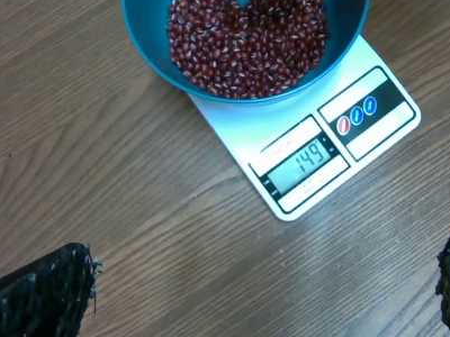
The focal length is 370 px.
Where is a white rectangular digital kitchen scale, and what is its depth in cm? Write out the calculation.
Location: (303, 140)
Edge pixels: (238, 162), (380, 59)
Size in pixels = sqrt((380 - 238)**2 + (162 - 59)**2) = 175 px
True size ~ 15.1 cm
Depth = focal length * true size / size in pixels = 370 * 15.1 / 175 = 31.9 cm
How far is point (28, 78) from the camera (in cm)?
34.7
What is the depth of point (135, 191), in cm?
32.1
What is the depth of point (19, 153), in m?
0.33
